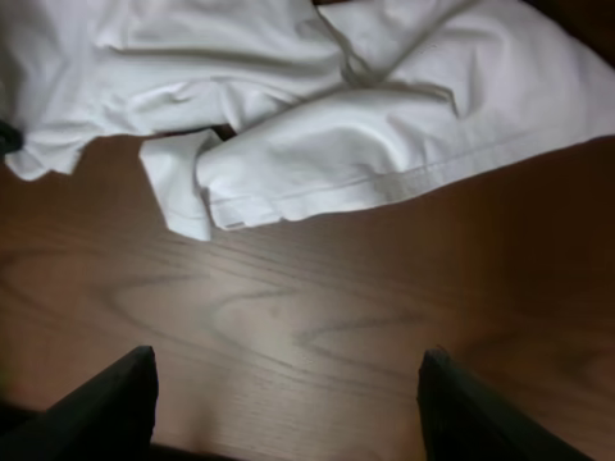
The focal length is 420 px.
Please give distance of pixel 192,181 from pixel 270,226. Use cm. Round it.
Roughly 8 centimetres.

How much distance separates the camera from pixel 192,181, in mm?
Maybe 306 millimetres.

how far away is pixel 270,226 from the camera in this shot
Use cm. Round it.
It's roughly 35 centimetres from the lens.

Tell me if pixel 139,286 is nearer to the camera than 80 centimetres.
Yep.

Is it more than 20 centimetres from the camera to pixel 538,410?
Yep.

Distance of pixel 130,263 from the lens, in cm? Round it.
Pixel 130,263 sits about 37 centimetres away.

